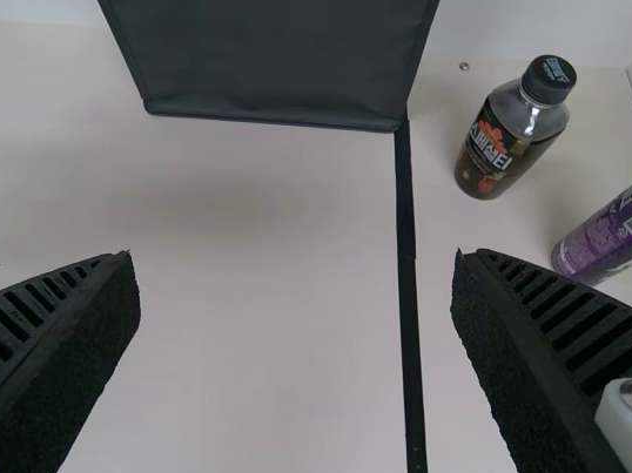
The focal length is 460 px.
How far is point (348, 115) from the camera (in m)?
0.525
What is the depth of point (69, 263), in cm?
44.6
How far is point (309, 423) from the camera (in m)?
0.401
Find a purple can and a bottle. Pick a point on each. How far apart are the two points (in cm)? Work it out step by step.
Purple can: at (622, 230), depth ≈ 38.4 cm
Bottle: at (513, 129), depth ≈ 40.9 cm
Difference in the image plane ≈ 12.2 cm
Depth difference = 40.9 - 38.4 = 2.5 cm
Distance = sqrt(difference in the image plane^2 + depth difference^2) = sqrt(12.2^2 + 2.5^2) = 12.5 cm
